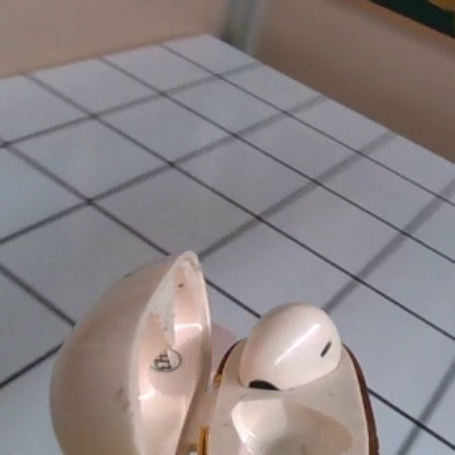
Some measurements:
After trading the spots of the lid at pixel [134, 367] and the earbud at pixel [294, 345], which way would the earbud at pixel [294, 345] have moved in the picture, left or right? left
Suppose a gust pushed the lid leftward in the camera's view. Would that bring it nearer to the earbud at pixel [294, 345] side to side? no
